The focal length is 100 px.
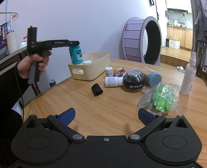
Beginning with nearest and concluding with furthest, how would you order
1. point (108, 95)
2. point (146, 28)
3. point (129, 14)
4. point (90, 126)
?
point (90, 126), point (108, 95), point (129, 14), point (146, 28)

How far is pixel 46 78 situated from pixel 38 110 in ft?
2.226

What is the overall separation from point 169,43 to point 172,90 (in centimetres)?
305.9

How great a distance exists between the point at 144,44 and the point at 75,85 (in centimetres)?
163.9

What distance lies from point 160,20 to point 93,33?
2224 millimetres

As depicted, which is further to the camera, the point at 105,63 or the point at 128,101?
the point at 105,63

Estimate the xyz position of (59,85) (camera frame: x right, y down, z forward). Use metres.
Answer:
(-0.190, 0.005, 0.396)

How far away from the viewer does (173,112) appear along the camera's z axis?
18.9 centimetres

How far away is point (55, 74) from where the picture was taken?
0.891m

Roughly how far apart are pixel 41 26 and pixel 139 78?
2.900 ft

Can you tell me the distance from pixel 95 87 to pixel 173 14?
3.917m

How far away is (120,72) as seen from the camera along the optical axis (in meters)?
0.378

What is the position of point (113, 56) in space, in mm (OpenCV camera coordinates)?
(138, -378, 1303)

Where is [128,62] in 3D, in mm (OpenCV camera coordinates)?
(138, -121, 521)

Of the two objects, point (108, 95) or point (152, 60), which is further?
point (152, 60)

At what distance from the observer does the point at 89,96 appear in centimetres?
29.9

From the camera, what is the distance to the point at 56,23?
2.301 feet

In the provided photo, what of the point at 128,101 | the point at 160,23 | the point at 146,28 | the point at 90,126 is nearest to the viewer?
the point at 90,126

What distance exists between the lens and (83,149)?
4.3 cm

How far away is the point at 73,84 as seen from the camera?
38.4 cm

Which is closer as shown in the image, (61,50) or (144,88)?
(144,88)

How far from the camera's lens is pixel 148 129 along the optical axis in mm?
63

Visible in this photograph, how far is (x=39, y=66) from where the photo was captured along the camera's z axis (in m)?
0.260
